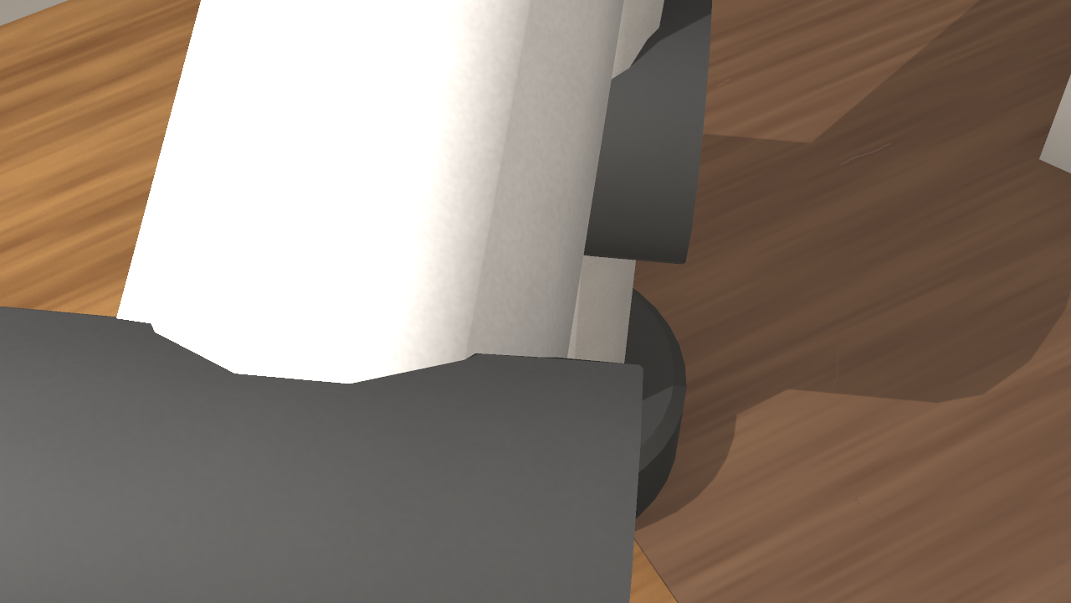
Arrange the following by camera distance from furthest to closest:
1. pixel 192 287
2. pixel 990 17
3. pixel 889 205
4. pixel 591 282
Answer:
pixel 990 17 → pixel 889 205 → pixel 591 282 → pixel 192 287

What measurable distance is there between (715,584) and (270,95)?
0.340 meters

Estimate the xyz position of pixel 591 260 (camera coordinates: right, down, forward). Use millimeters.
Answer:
(14, -10, 434)

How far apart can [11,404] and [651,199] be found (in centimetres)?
24.2

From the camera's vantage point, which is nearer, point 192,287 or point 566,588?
point 566,588

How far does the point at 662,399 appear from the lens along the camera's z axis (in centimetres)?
50.2

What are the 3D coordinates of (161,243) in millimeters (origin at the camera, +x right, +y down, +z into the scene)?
(-42, -7, 193)

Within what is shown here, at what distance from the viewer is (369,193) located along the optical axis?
0.185 m

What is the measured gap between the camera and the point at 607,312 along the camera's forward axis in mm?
457

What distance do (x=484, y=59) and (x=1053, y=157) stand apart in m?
0.457

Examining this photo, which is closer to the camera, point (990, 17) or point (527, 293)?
point (527, 293)

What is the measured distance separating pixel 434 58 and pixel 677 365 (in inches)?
12.86

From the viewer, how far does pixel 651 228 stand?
0.403 metres

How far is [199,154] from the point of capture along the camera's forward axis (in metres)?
0.193

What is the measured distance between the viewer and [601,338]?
1.525 ft

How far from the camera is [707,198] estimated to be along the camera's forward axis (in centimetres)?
59.9

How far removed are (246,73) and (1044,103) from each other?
19.36 inches

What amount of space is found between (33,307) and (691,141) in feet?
0.871

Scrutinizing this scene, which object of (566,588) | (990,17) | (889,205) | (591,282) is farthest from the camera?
(990,17)

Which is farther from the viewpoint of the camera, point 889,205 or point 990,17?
point 990,17

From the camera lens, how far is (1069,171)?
2.002 feet

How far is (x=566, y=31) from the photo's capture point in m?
0.205

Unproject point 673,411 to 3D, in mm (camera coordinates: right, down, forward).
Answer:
(40, 32, 501)
